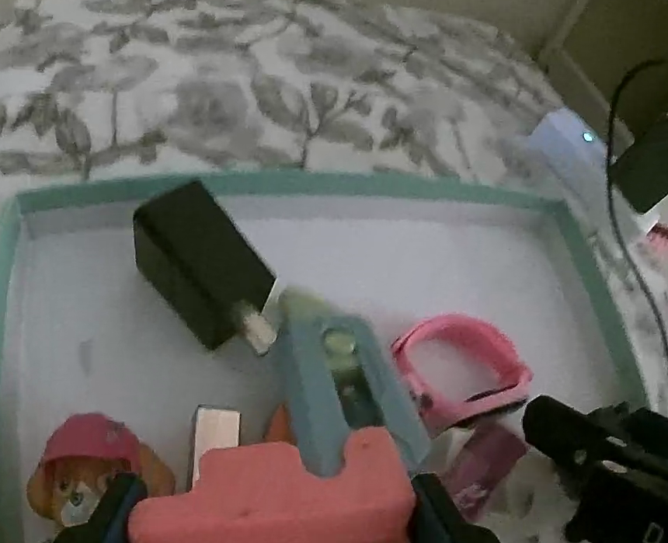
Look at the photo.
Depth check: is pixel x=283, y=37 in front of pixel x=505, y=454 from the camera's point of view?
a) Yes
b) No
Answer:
b)
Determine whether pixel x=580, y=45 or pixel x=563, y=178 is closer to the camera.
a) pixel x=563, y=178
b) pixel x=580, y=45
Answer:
a)
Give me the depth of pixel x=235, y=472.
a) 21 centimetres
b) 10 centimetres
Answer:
b)
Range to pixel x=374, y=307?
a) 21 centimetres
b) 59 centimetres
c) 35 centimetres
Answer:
a)
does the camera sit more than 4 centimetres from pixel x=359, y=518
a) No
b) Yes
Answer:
b)
